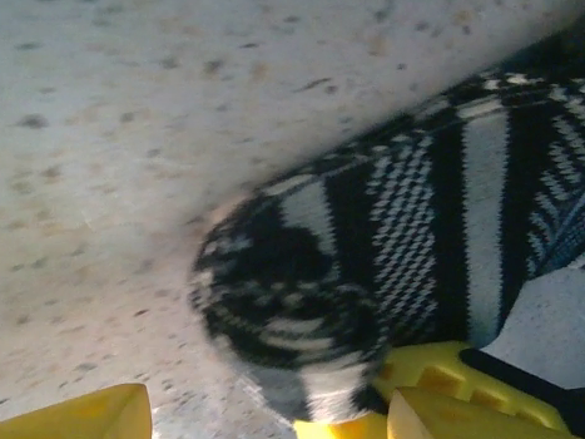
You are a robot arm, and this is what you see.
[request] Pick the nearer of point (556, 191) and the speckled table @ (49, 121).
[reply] the speckled table @ (49, 121)
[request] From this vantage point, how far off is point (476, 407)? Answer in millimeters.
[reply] 80 millimeters
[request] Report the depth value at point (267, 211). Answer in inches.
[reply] 3.8 inches
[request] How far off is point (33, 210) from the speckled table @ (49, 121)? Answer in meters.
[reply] 0.017 meters
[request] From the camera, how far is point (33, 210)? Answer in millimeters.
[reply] 79 millimeters
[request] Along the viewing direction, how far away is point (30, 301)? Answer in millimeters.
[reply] 91 millimeters
